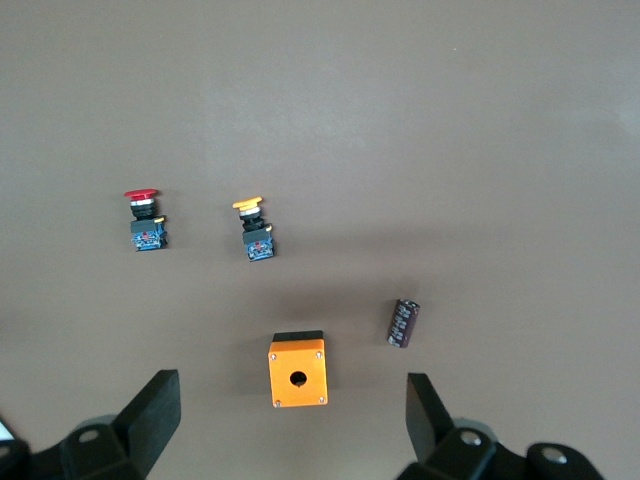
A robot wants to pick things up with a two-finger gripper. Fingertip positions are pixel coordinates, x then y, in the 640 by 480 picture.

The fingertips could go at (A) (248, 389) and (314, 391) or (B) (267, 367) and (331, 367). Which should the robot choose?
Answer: B

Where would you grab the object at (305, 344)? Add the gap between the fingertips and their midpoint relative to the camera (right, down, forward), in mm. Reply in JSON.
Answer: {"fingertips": [[266, 368], [332, 365]], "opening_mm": 90, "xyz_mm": [-31, 171, 527]}

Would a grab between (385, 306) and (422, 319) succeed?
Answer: Yes

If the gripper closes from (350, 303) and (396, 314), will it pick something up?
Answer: No

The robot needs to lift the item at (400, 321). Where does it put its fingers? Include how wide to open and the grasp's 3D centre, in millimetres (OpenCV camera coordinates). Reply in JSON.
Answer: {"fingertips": [[385, 316], [417, 324]], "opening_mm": 47, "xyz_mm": [111, 111, 545]}

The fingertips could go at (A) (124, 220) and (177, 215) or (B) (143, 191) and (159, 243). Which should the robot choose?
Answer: A

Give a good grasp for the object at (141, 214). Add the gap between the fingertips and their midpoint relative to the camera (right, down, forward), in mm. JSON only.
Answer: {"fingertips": [[129, 221], [172, 216]], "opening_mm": 59, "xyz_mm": [-229, -30, 516]}

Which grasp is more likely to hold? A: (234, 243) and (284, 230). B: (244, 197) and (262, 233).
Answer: A

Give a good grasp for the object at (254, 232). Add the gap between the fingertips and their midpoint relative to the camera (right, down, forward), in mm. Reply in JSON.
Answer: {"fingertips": [[237, 232], [277, 223]], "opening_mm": 55, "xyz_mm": [-87, -18, 519]}

